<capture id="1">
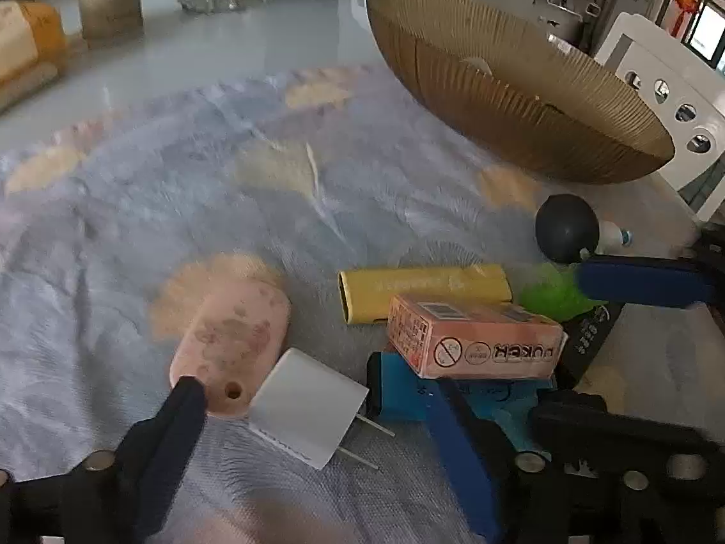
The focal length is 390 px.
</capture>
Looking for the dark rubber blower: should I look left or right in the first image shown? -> right
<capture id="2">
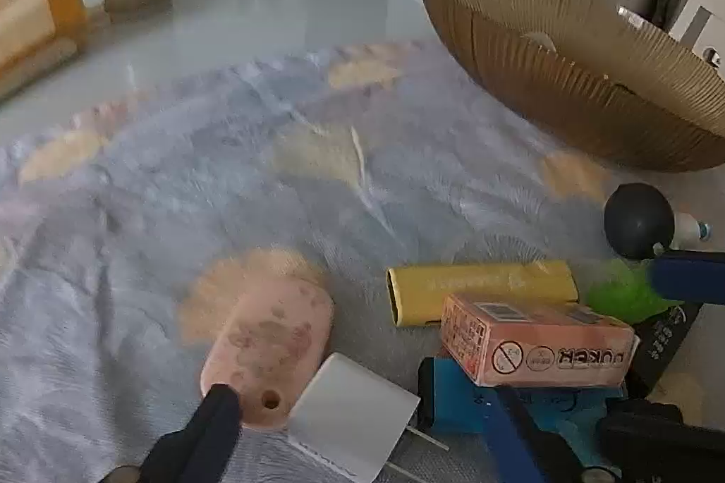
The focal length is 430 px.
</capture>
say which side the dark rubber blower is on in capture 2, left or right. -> right
